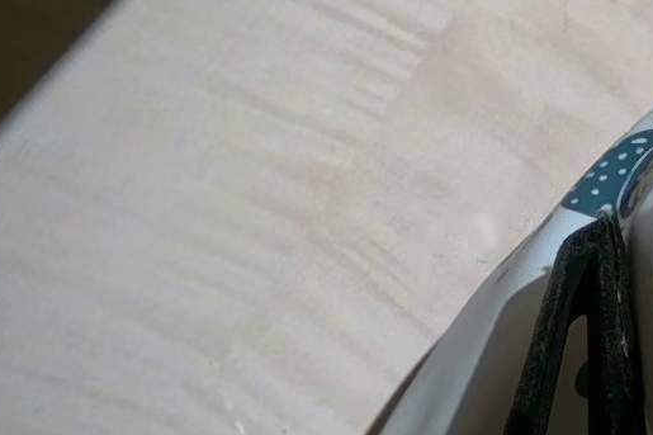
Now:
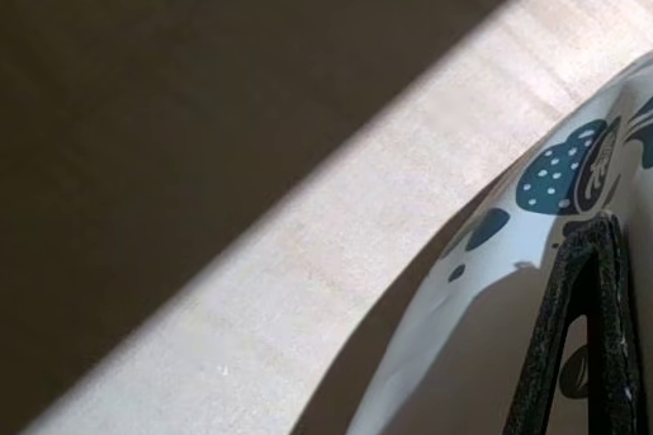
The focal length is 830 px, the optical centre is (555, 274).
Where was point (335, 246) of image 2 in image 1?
[63, 153]
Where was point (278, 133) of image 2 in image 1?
out of view
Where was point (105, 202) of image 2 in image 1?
out of view
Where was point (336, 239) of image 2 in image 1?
[63, 146]
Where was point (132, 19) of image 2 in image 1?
out of view
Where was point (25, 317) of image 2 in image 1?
out of view
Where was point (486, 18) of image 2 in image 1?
out of view
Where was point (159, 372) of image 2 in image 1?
out of view
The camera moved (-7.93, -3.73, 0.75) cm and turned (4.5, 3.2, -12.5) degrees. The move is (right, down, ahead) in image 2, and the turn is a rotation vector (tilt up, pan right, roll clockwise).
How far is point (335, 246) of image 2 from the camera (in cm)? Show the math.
Match in image 1: (63, 153)
Lens distortion: too large to triangulate
Depth ≈ 20.4 cm
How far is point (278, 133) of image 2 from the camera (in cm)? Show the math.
Match in image 1: out of view, so can't triangulate
Depth ≈ 20.6 cm
